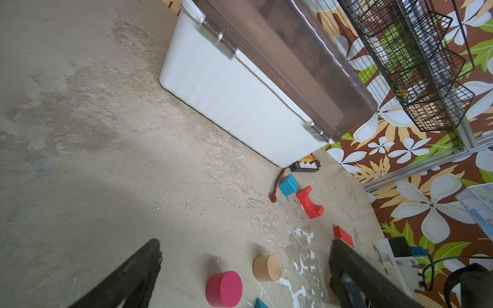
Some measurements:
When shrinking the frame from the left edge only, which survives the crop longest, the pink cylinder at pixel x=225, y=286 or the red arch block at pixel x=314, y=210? The red arch block.
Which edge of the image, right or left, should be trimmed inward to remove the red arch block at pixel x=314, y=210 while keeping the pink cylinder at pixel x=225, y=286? Right.
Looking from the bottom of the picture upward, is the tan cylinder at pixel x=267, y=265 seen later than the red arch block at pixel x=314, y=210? No.
